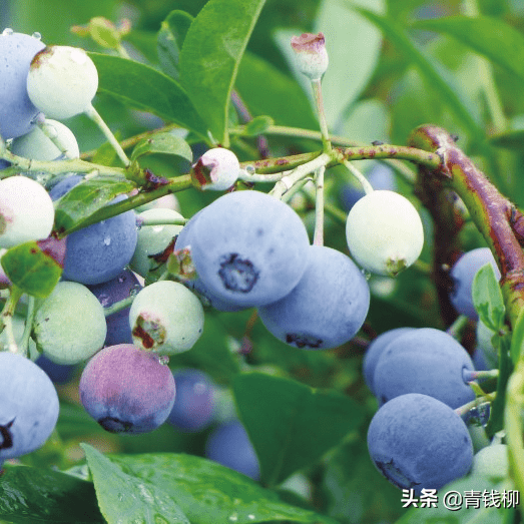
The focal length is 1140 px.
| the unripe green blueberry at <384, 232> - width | 1.0 cm |
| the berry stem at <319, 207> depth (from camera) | 15.1 cm |
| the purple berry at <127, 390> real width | 1.3 cm |
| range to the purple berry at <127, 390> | 15.0 cm |
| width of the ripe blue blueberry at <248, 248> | 1.5 cm |
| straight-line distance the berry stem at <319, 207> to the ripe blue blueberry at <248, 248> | 1.7 cm |
